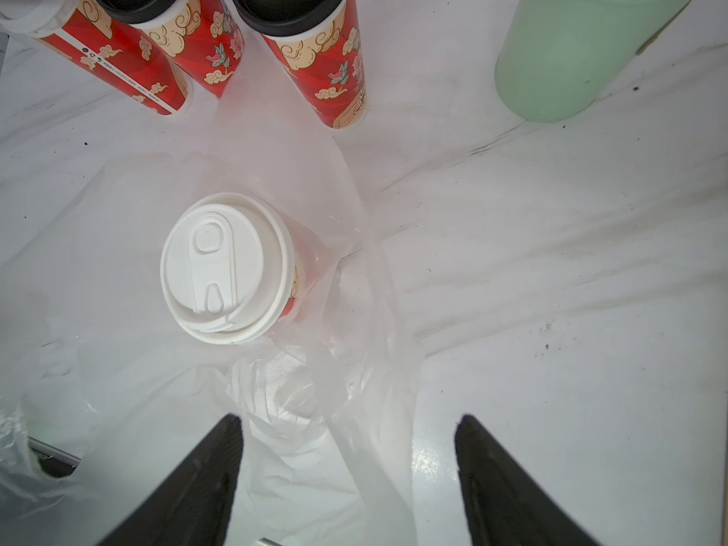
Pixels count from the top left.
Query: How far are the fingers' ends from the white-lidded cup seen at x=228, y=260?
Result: approx. 4.7 in
